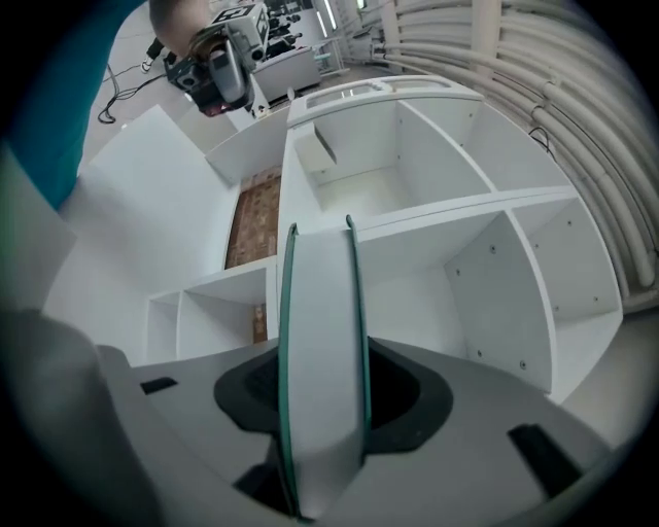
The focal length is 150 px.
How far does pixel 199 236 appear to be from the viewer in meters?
0.526

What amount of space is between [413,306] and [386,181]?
0.416m

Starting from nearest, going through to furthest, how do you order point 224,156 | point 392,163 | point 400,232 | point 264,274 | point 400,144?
point 400,232 < point 264,274 < point 400,144 < point 392,163 < point 224,156

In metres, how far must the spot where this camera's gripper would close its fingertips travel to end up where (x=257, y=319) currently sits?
0.434

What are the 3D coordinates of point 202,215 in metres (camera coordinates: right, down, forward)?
(-0.566, -0.201, 0.551)

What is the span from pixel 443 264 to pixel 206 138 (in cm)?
117.6

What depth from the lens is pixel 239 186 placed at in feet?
2.421

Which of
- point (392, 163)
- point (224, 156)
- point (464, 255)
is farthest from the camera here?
point (224, 156)

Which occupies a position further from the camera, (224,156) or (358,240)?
(224,156)

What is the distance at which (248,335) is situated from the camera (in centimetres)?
41.0

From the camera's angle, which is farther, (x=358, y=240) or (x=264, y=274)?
(x=264, y=274)

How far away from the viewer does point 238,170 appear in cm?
69.8

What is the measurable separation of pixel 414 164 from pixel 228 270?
1.683ft

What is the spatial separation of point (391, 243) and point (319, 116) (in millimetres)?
421

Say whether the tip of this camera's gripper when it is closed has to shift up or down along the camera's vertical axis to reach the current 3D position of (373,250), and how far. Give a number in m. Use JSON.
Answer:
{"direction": "up", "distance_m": 0.068}

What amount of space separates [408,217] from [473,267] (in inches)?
7.75

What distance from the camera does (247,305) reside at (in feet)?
1.435

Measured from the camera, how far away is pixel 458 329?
0.296m

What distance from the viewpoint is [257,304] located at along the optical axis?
0.454 m

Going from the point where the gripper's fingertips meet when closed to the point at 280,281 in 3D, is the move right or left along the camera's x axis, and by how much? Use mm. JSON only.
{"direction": "left", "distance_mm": 57}

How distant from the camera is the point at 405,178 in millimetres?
458

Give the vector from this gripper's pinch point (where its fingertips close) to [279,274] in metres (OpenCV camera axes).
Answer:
(-0.060, -0.037, 0.086)

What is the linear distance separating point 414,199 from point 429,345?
418 millimetres

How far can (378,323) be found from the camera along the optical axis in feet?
1.171

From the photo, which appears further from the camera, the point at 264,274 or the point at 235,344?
the point at 235,344

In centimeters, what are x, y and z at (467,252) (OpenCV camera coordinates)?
(26.2, -1.7, 24.3)

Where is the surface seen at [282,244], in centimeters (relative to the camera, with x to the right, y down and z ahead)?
(-6.8, -2.4, 20.9)
